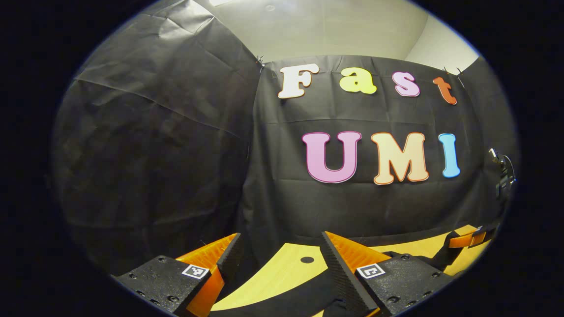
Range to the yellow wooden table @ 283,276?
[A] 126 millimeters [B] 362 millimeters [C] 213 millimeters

[B]

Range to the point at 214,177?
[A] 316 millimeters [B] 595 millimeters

[B]

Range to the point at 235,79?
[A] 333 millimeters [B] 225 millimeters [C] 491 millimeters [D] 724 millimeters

[D]

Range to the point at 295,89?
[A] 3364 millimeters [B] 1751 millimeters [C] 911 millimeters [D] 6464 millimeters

[C]

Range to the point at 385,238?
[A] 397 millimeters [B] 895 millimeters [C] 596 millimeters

[C]

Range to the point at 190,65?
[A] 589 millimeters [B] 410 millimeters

[B]

